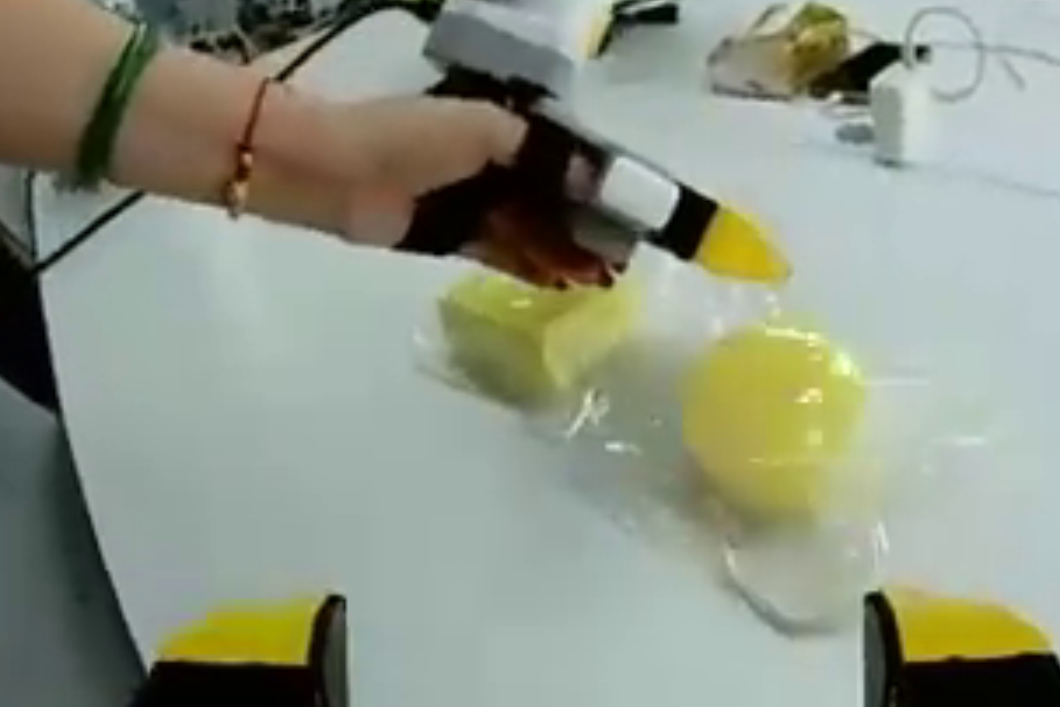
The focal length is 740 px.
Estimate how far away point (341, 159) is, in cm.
28.2
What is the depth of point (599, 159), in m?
0.298
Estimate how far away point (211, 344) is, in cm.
50.7
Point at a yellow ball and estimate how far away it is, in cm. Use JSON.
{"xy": [771, 414], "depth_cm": 28.0}
